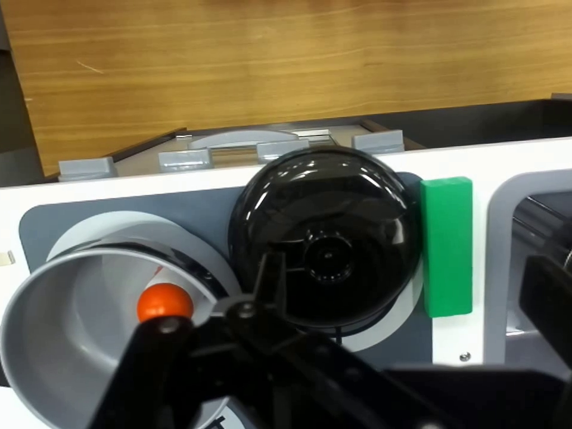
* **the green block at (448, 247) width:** 3 centimetres
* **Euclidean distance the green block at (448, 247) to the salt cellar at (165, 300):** 17 centimetres
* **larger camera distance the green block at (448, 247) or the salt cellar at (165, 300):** the green block
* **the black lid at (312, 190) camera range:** 26 centimetres
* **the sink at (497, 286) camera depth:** 30 centimetres
